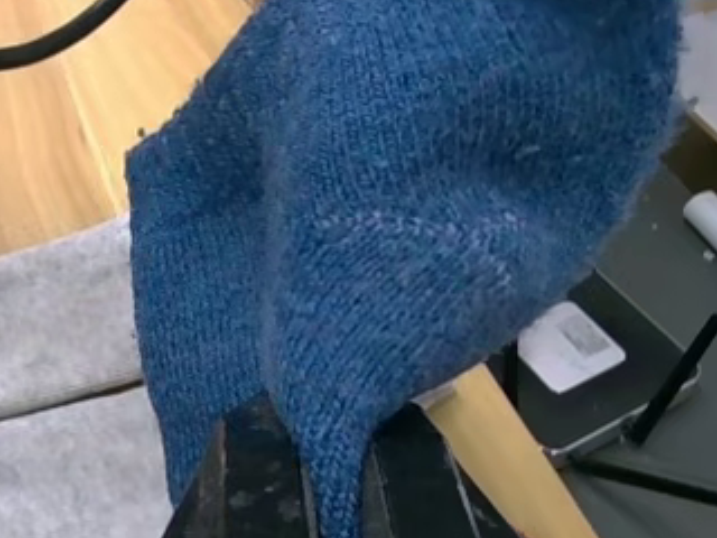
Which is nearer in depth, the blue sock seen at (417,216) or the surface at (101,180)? The blue sock seen at (417,216) sits closer.
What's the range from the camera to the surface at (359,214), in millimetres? About 88 millimetres from the camera.
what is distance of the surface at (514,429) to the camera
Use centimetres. The depth is 31.1 centimetres.
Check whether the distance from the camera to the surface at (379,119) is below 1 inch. no
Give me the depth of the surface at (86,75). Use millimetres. Its depth is about 459 millimetres.
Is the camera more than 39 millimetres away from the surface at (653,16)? yes
